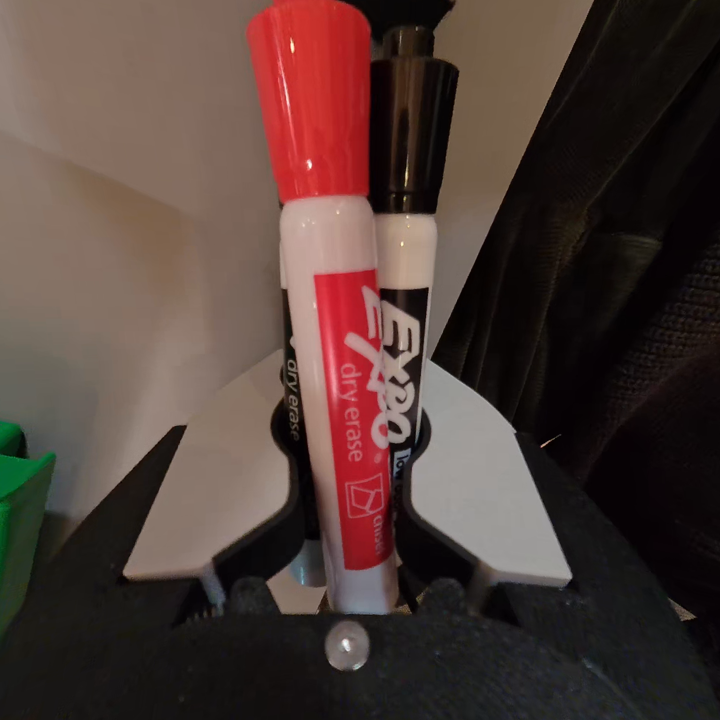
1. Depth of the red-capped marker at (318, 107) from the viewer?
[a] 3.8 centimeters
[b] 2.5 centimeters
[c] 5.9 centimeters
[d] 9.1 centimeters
[c] 5.9 centimeters
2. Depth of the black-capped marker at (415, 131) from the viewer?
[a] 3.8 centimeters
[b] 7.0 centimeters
[b] 7.0 centimeters
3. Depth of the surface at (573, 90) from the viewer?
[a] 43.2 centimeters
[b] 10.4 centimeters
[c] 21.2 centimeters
[c] 21.2 centimeters
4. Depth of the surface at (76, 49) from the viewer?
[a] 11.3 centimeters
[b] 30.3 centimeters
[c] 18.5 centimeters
[a] 11.3 centimeters
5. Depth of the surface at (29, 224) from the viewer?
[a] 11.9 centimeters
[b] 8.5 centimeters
[a] 11.9 centimeters
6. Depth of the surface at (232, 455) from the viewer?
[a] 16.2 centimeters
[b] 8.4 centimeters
[b] 8.4 centimeters
